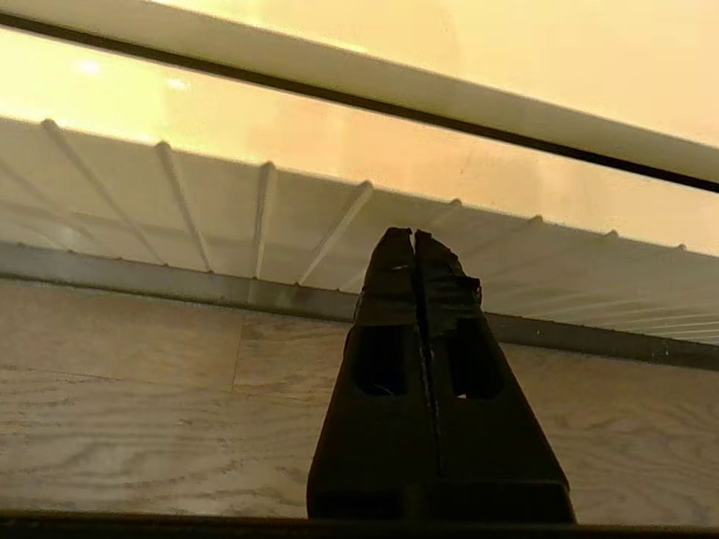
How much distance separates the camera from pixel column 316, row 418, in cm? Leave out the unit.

50.5

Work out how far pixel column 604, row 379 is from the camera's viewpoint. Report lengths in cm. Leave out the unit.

58.9

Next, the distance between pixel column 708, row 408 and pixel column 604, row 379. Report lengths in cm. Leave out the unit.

16.1

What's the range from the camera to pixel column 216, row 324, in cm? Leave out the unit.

49.9

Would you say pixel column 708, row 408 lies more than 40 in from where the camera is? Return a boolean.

False

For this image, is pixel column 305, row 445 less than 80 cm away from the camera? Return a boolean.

True

